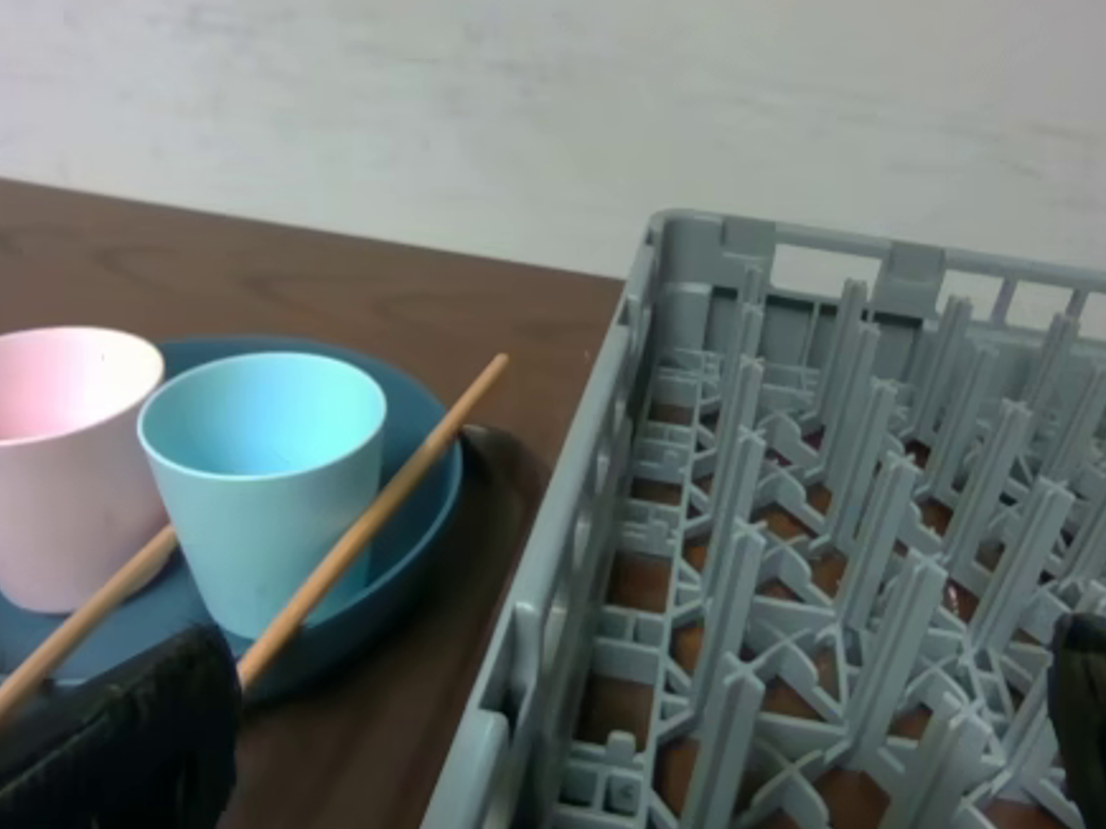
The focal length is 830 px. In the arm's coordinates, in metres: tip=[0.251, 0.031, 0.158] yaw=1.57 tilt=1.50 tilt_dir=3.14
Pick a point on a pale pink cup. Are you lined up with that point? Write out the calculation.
Pale pink cup: at (13, 410)
Where the gripper would land if lowered straight down: below the image
Error right in the image ≈ -0.212 m
Error up in the image ≈ 0.181 m
Image right, in the arm's axes = (cos(yaw), sin(yaw)) = (cos(1.57), sin(1.57)) = (0.001, 1.000)
Image up, in the arm's axes = (-sin(yaw), cos(yaw)) = (-1.000, 0.001)
Move = error right · image right + error up · image up = -0.212 · (0.001, 1.000) + 0.181 · (-1.000, 0.001) = (-0.181, -0.212) m
Goal = tip + move = (0.251, 0.031) + (-0.181, -0.212) = (0.070, -0.181) m
Length of the move = √((-0.181)² + (-0.212)²) = 0.279 m
Lined up (within 0.02 m)? 0.279 ≥ 0.02, so no
